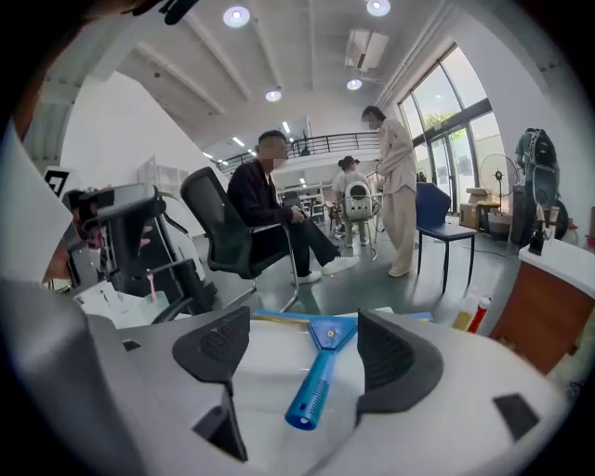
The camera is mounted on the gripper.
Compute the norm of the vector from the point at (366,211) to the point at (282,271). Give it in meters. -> 1.239 meters
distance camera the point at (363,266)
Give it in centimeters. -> 153.2 centimeters
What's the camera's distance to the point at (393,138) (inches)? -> 34.7 inches
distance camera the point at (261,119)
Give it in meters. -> 5.328 meters
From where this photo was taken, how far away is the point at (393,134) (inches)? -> 33.9 inches
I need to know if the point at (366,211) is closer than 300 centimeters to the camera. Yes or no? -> Yes
